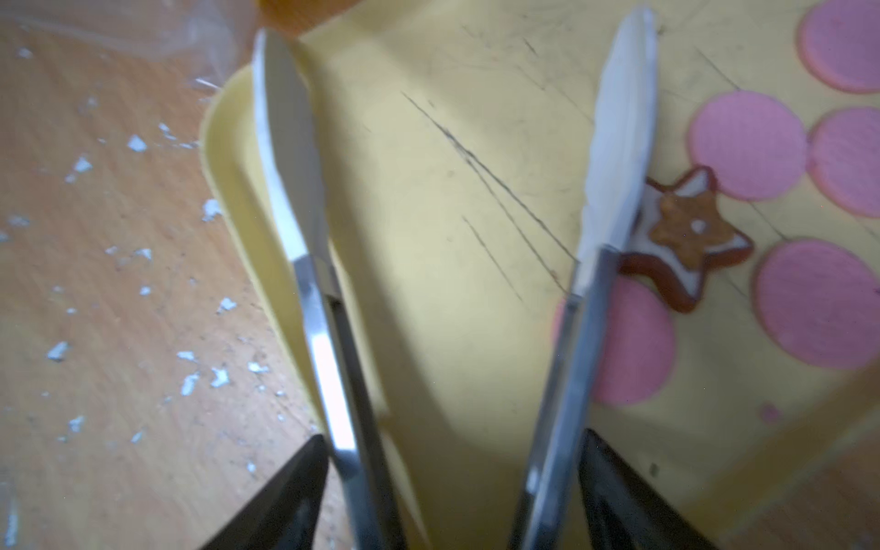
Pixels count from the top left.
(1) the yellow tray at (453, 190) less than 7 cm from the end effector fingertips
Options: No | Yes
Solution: No
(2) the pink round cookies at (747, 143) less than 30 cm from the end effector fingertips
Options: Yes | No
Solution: Yes
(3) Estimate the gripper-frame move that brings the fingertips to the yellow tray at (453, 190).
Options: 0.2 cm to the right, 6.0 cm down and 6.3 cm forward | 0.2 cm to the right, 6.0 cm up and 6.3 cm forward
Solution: 0.2 cm to the right, 6.0 cm up and 6.3 cm forward
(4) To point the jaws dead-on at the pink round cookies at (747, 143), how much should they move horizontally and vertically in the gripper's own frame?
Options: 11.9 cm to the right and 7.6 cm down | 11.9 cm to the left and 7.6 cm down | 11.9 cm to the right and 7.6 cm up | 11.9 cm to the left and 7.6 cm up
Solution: 11.9 cm to the right and 7.6 cm up
